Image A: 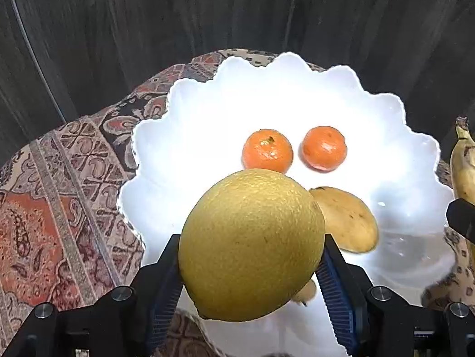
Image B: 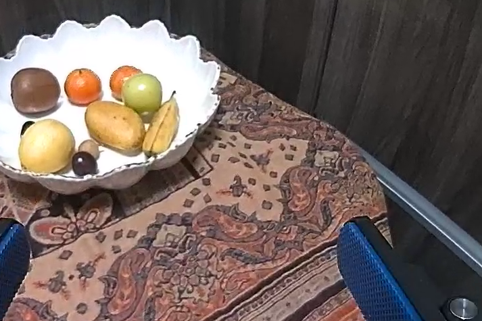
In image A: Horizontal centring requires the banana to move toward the left.
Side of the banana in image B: left.
